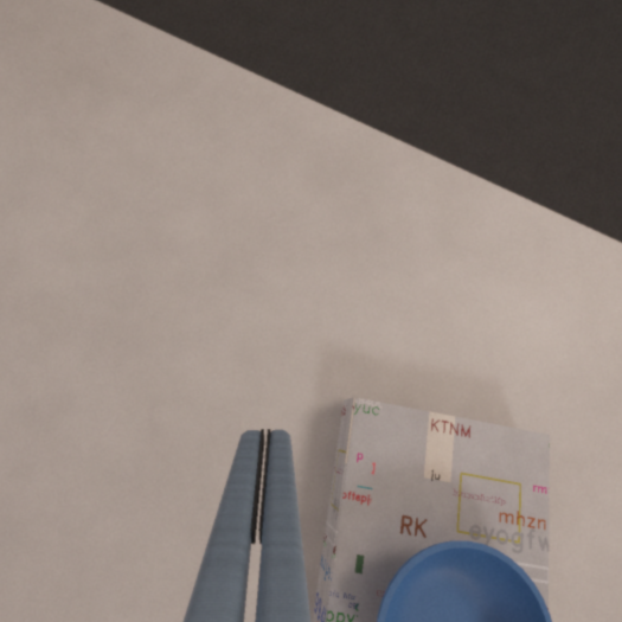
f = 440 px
Teleop question: on the wrist feed, do I drive up or down to aim at the spot at pixel [2, 197]?

That's a move up.

Determine if the book @ [424, 501] is positioned left of the end effector. (yes/no)

no

From the gripper's perspective, how far above or below its aim is the book @ [424, 501]?

A correction of 4.3 inches down.

Gripper needs to go left or right to reach the spot at pixel [396, 397]?

I'm going with right.

Does the spot at pixel [2, 197] appear on the right-hand side relative to the gripper? (yes/no)

no

distance from camera to the book @ [424, 501]?

It's about 9.6 inches away.

